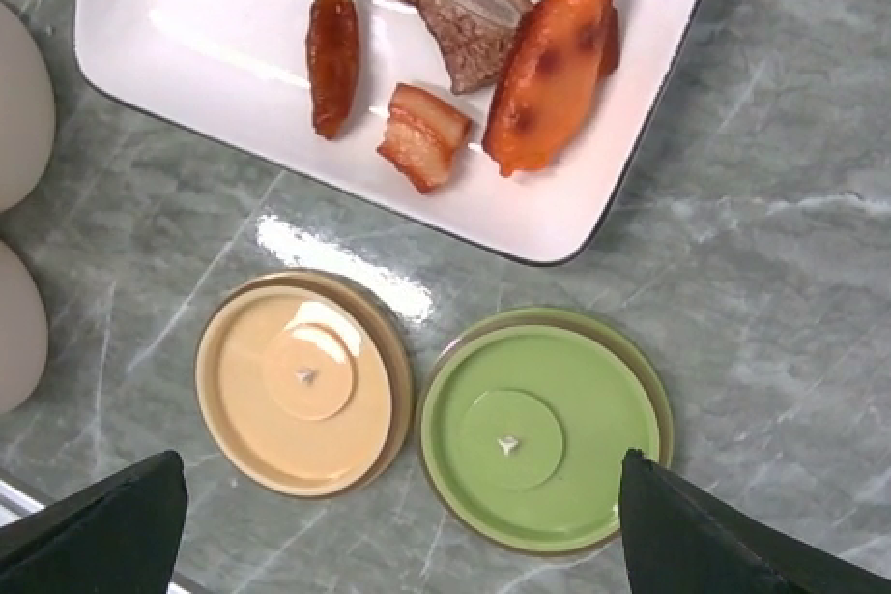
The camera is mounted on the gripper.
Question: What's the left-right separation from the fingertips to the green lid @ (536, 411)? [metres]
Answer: 0.05 right

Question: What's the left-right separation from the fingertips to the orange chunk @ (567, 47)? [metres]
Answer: 0.05 right

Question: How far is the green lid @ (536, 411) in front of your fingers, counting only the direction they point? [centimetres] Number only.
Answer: 12

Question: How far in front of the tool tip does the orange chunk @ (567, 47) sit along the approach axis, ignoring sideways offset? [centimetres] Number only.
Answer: 18

